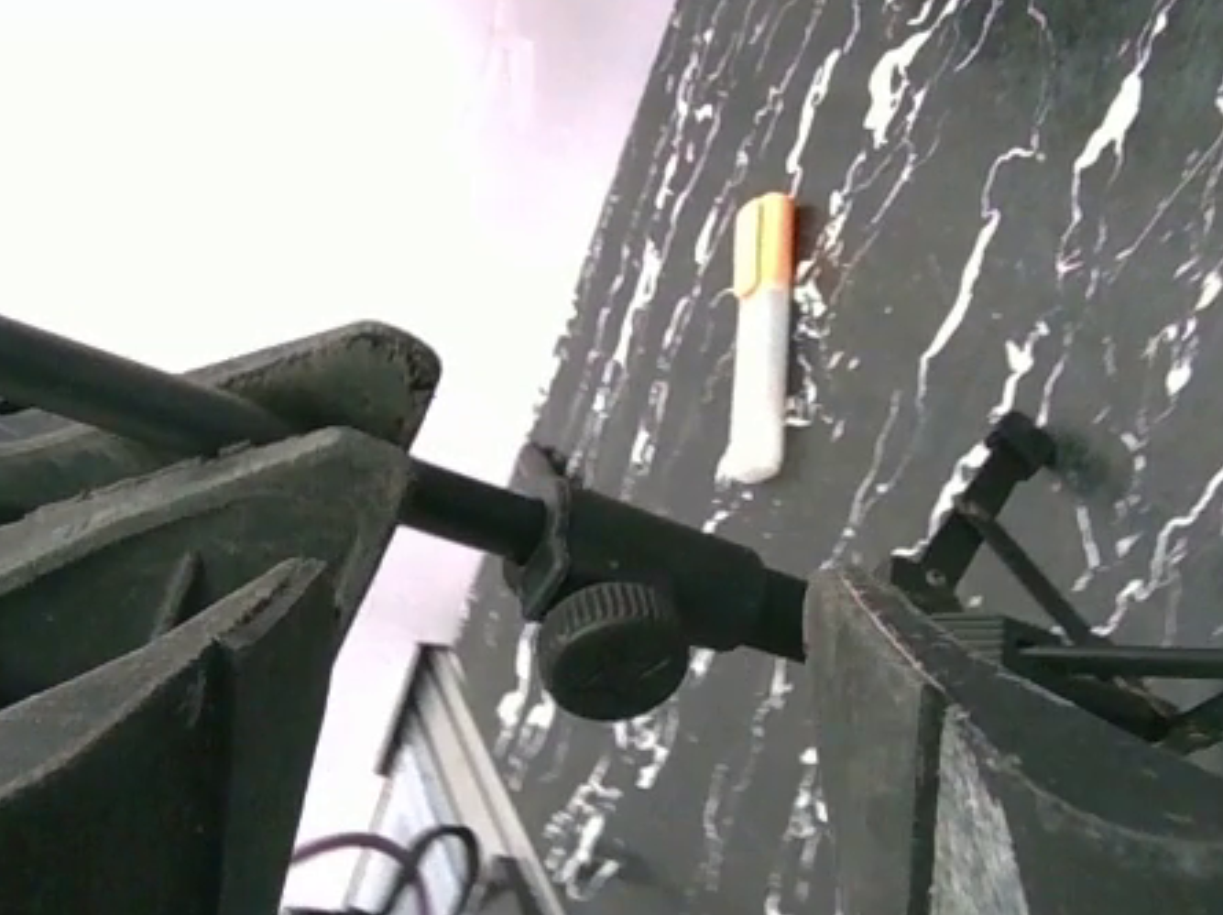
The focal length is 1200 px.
Q: Looking at this photo, is the orange-tipped marker or the round clamp knob farther from where the picture was taken?
A: orange-tipped marker
